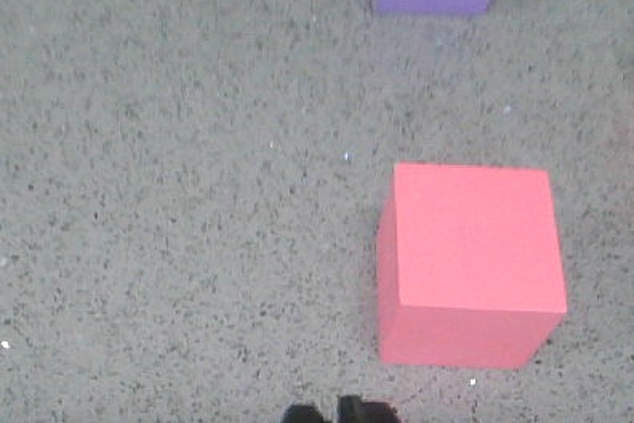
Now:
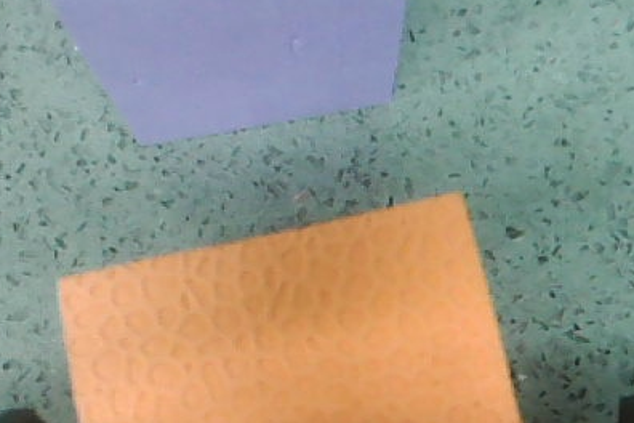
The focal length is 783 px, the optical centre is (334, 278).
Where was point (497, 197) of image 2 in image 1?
[525, 54]
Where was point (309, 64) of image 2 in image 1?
out of view
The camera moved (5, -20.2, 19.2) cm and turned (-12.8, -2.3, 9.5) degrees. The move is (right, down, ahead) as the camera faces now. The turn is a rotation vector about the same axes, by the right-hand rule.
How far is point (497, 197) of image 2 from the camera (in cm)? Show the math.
Match in image 1: (525, 54)
Lens distortion: small
Corrected for the turn = (525, 54) rotated by (12.8, 2.3, -9.5) degrees = (520, -191)
Shift in y = -191 − 197 = -388 px
Pixels from centre = -191 − 278 = -469 px
Depth = (focal length × move down − pixels from centre × move ahead) / shift = (783 × (-20.2) − (-469) × 19.2) / (-388) = (-15816.6 − (-9004.8)) / (-388) = -6811.8 / (-388) = 17.6 cm
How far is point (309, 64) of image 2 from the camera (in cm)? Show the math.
Match in image 1: out of view, so can't triangulate
Depth ≈ 16.0 cm
